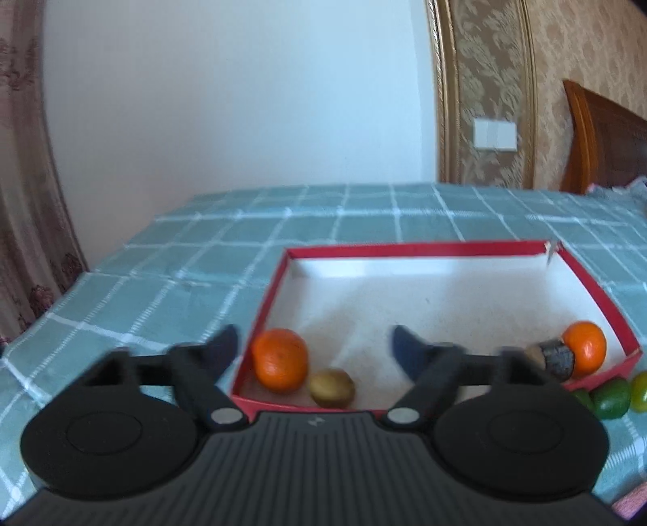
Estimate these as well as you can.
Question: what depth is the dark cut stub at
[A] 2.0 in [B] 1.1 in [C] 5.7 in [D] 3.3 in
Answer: C

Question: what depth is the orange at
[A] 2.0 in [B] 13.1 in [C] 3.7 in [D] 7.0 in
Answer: D

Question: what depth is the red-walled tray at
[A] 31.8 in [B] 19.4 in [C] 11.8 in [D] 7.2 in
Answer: C

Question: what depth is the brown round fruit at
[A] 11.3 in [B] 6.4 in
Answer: B

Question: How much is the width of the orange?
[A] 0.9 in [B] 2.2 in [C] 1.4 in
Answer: C

